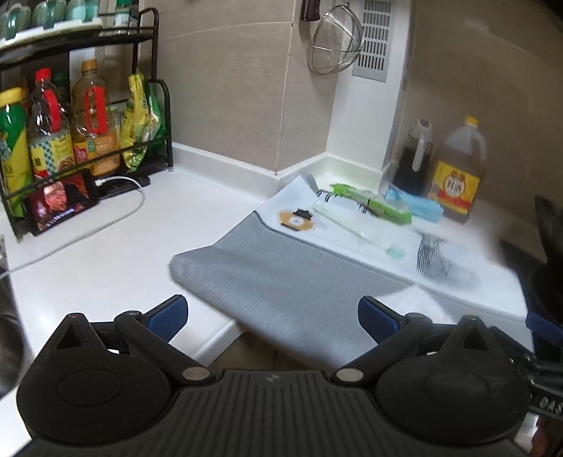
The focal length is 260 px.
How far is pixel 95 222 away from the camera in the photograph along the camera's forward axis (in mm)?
395

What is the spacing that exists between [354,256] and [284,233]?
4.49 inches

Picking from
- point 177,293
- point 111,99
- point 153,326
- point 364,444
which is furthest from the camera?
point 111,99

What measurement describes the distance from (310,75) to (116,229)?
45.0cm

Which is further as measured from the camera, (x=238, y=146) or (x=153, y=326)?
(x=238, y=146)

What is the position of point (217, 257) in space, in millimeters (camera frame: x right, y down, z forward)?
(-70, 28, 314)

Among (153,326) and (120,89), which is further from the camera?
(120,89)

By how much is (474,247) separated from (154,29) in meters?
0.88

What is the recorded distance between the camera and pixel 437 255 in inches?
15.06

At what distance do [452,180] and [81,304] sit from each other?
2.426ft

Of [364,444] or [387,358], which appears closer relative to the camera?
[364,444]

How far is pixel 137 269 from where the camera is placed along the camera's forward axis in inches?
12.55

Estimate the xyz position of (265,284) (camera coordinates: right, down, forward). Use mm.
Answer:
(-11, 57, 290)

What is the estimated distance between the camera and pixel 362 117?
544mm

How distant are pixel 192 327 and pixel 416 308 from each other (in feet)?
0.89

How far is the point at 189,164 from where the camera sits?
1.899ft

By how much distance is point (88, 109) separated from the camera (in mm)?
371

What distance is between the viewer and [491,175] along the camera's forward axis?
0.52 m

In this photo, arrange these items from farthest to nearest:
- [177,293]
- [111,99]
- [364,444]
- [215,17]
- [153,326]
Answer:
[111,99]
[215,17]
[177,293]
[153,326]
[364,444]

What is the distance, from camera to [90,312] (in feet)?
0.81

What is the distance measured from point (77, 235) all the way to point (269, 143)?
15.04 inches

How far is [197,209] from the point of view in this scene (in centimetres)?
46.0

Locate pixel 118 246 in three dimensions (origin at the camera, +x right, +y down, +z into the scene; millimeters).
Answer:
(-241, 19, 352)
